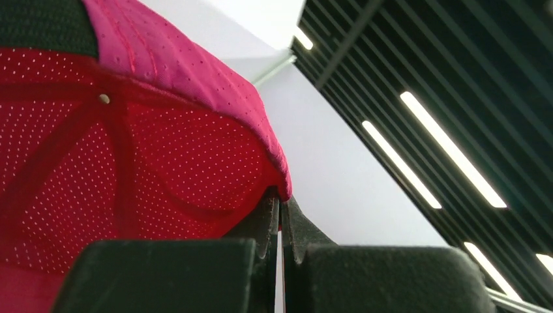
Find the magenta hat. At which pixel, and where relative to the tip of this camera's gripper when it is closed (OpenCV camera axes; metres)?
(163, 149), offset (-0.070, -0.024, 0.018)

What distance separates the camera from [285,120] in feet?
2.912

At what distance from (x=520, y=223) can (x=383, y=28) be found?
191.7 centimetres

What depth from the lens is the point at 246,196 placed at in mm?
160

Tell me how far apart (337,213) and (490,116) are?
160.4cm

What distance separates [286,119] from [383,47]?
5.402 ft

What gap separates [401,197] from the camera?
0.917 m

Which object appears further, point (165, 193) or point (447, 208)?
point (447, 208)

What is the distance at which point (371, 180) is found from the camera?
907 millimetres

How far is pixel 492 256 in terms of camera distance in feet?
9.304

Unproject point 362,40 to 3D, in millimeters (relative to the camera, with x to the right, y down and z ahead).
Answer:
(649, -959, 2252)

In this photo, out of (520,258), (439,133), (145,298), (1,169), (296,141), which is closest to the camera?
(145,298)

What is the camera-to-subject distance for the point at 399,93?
234.4cm

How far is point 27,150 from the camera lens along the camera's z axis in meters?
0.148

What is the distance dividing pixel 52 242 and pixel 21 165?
0.049 m

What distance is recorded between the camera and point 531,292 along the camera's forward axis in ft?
9.006

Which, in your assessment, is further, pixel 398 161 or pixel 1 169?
pixel 398 161

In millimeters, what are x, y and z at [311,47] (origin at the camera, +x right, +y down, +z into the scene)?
(303, -1136, 2845)
